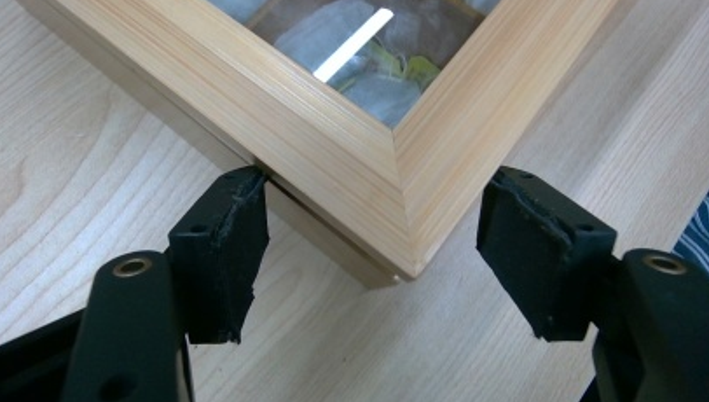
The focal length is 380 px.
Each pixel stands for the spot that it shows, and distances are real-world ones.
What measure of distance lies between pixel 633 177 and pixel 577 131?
34mm

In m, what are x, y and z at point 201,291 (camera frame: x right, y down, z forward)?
(-0.031, 0.018, 0.076)

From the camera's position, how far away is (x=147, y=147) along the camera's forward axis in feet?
0.585

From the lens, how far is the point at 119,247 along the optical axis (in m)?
0.166

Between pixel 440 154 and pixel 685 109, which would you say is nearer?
pixel 440 154

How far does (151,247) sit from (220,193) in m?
0.101

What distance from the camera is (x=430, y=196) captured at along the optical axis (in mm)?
96

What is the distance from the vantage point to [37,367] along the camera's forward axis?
6.3 cm

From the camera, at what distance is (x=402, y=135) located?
0.327 ft

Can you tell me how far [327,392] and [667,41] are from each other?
0.253 m

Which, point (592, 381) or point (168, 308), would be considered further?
point (592, 381)

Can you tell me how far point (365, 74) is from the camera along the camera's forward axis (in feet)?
0.428

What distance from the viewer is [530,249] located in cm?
8.3

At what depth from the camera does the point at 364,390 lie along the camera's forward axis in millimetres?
156

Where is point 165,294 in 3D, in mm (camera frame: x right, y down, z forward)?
(-33, 16, 64)

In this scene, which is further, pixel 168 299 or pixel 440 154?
pixel 440 154

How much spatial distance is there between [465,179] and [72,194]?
17.4 cm

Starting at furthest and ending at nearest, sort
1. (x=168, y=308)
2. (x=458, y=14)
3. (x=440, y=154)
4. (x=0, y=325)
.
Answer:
1. (x=0, y=325)
2. (x=458, y=14)
3. (x=440, y=154)
4. (x=168, y=308)

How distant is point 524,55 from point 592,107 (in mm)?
119

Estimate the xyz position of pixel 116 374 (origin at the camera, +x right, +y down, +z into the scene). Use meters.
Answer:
(-0.032, 0.023, 0.050)

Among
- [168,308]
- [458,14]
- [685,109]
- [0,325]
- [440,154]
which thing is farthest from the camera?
[685,109]

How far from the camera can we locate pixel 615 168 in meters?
0.187

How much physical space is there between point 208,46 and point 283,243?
0.090 m
